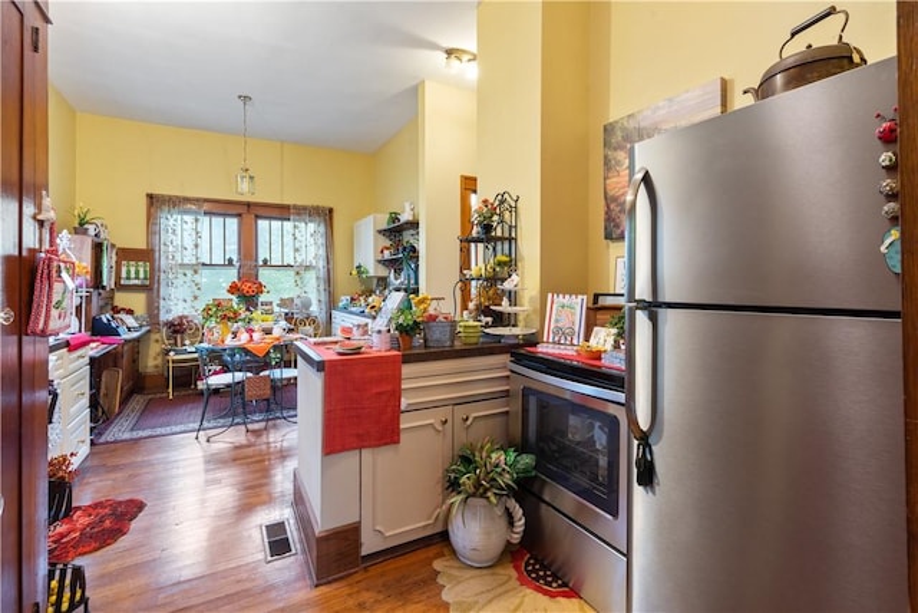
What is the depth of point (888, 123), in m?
0.83
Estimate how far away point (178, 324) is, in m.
5.46
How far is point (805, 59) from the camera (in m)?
1.17
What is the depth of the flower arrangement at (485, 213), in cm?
266.6
